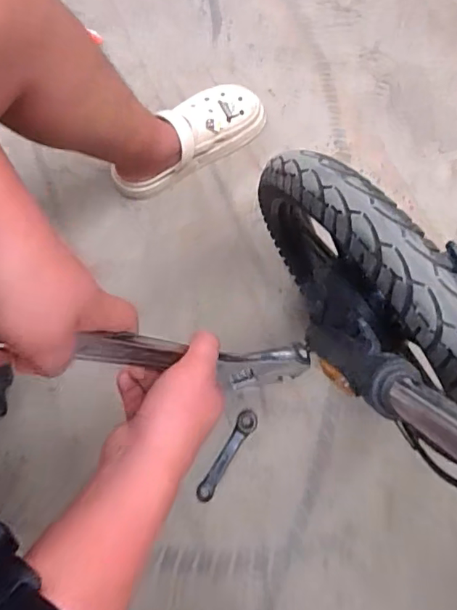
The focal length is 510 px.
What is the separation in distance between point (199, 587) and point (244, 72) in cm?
76.2

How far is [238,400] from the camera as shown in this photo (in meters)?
0.813

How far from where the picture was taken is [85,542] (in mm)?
349

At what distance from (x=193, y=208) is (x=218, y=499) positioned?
1.365 feet

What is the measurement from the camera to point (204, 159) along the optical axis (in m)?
0.814

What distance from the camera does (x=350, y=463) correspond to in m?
0.782

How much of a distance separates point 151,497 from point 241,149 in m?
0.611

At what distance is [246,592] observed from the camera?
2.541 ft

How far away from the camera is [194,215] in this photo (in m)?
0.842

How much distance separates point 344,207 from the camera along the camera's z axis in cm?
43.2

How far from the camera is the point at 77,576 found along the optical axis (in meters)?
0.337

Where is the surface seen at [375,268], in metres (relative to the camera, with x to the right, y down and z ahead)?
(0.125, -0.039, 0.423)

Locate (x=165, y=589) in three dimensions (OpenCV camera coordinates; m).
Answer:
(-0.070, 0.321, 0.772)

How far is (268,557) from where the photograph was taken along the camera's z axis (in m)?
0.778

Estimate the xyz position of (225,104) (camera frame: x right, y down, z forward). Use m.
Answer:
(-0.003, -0.339, 0.778)
